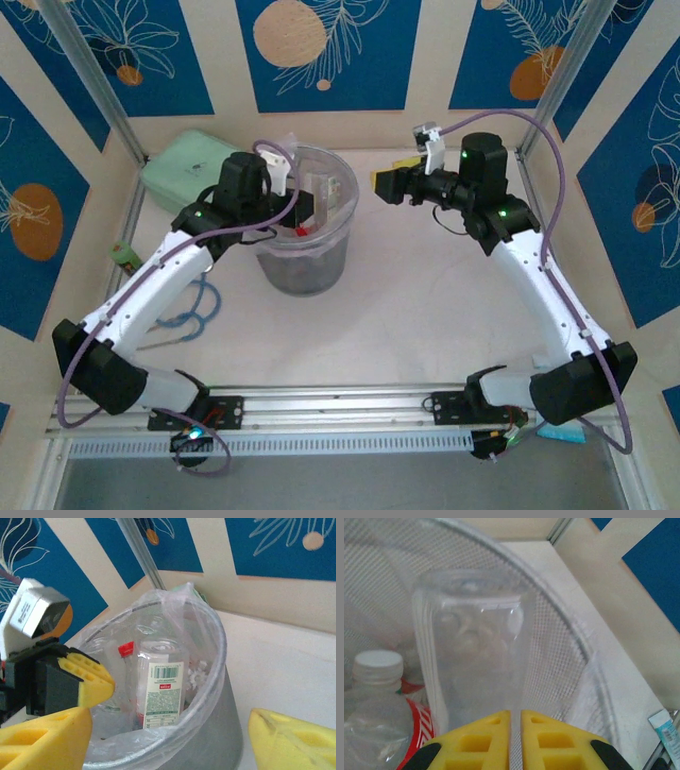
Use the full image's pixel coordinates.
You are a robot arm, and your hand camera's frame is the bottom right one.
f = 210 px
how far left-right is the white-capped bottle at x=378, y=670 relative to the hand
11.5cm to the left, more or less.
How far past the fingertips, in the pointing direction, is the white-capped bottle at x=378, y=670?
It's 7.5cm.
